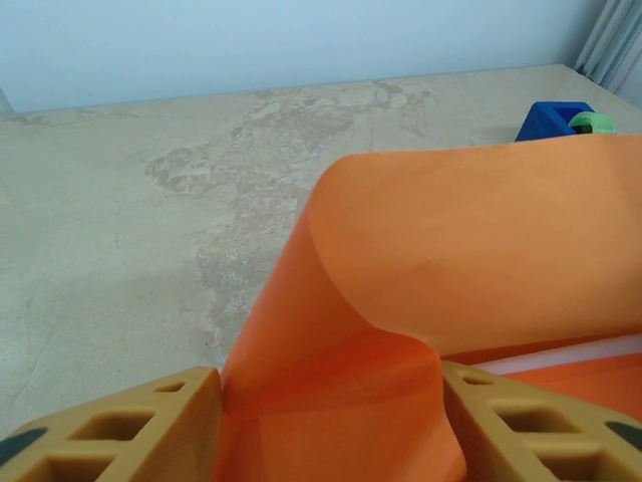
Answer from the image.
If I widen the canvas only on the side where the dispenser lies relative to the gripper, do I extend the right or left edge?
right
Suppose I mirror this picture across its horizontal axis. Would the dispenser then appear on the left or right?
right
